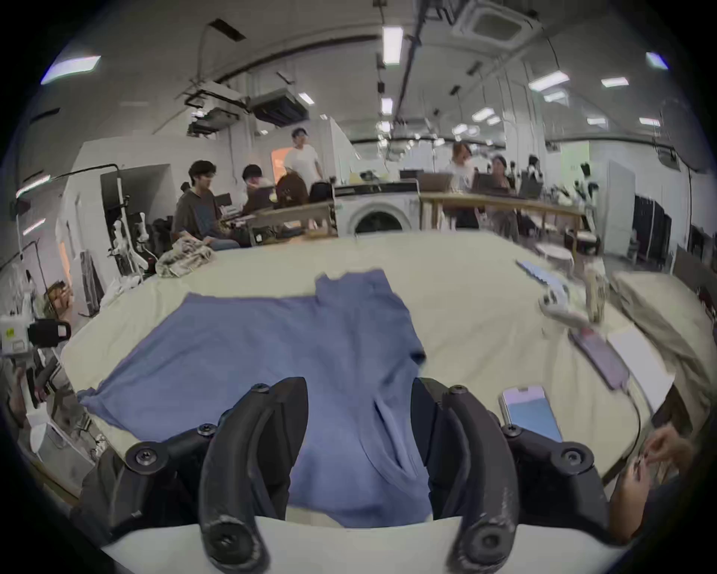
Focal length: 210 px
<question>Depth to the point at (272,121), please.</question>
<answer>4364 mm</answer>
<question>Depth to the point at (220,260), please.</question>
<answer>956 mm</answer>
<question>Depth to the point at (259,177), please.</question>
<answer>1875 mm</answer>
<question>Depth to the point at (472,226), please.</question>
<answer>1885 mm</answer>
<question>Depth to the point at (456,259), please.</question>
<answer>651 mm</answer>
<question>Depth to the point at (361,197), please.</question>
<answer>1355 mm</answer>
